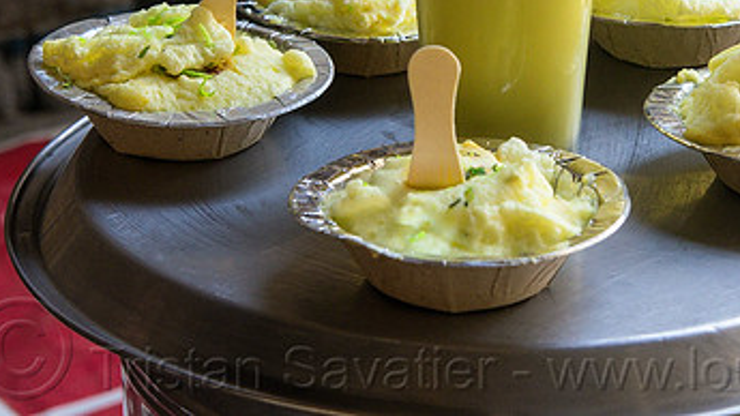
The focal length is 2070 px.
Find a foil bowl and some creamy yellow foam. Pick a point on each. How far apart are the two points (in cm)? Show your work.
Foil bowl: at (457, 273), depth: about 66.3 cm
Creamy yellow foam: at (174, 63), depth: about 77.8 cm
Difference across the image: about 12.7 cm
Depth difference = 77.8 - 66.3 = 11.5 cm
Straight-line distance = sqrt(difference across the image^2 + depth difference^2) = sqrt(12.7^2 + 11.5^2) = 17.1 cm
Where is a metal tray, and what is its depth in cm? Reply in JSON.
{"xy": [548, 350], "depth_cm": 66.4}
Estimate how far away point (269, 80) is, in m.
0.789
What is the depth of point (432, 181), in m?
0.708
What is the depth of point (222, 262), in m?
0.709
